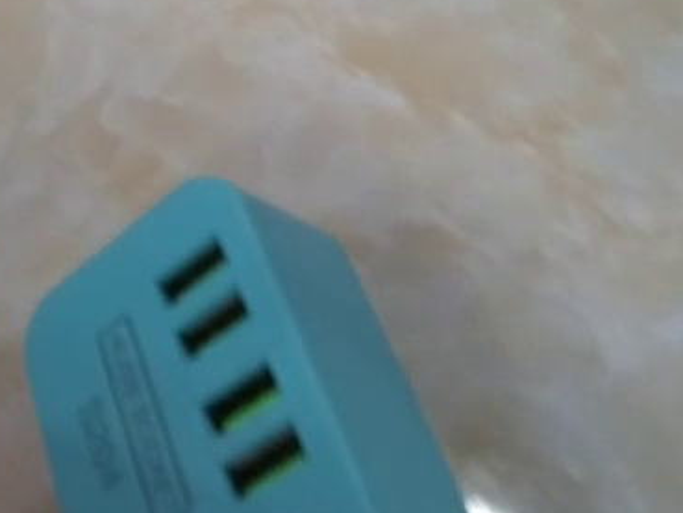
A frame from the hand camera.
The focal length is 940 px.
Seen from the camera, the surface at 219,254 lies at a depth of 0.140 m.
In the real scene, the surface at 219,428 and the surface at 356,228 are separated by 0.064 m, point to point.
Measured from the camera, the farther of the surface at 669,6 and the surface at 219,428 is the surface at 669,6.
